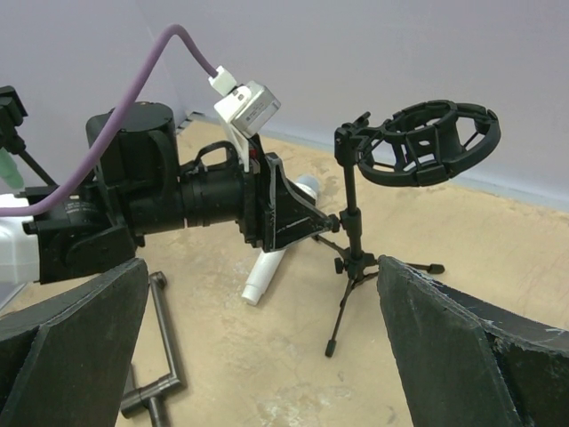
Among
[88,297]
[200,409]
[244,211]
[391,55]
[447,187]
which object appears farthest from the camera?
[447,187]

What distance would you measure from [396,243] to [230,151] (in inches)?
12.35

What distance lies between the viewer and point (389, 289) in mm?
138

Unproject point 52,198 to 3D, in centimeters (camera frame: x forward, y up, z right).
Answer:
(28.3, 1.1, -17.7)

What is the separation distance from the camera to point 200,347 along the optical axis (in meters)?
0.534

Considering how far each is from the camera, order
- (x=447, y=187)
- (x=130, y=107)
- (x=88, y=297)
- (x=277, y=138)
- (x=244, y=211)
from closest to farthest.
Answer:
(x=88, y=297) → (x=130, y=107) → (x=244, y=211) → (x=447, y=187) → (x=277, y=138)

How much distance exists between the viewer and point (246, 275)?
1.954 ft

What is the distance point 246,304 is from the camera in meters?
0.564

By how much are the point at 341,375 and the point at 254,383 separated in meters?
0.111

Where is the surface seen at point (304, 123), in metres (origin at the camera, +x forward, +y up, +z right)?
(0.765, 0.177, 0.038)

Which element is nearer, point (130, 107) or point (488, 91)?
point (130, 107)

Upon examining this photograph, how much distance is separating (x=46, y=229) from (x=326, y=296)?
372 millimetres

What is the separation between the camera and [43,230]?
284mm

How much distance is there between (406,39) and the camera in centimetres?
54.0

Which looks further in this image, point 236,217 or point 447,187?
point 447,187

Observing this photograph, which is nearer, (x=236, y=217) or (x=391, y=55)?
(x=236, y=217)

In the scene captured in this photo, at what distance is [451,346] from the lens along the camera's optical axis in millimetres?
94

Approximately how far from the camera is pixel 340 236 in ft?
2.000

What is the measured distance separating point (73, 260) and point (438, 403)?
29.8 centimetres

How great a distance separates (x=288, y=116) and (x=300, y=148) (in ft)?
0.234

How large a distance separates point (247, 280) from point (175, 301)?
0.125m

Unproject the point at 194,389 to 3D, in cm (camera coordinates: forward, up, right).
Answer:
(49.7, -23.1, -11.9)

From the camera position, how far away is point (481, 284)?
20.42 inches
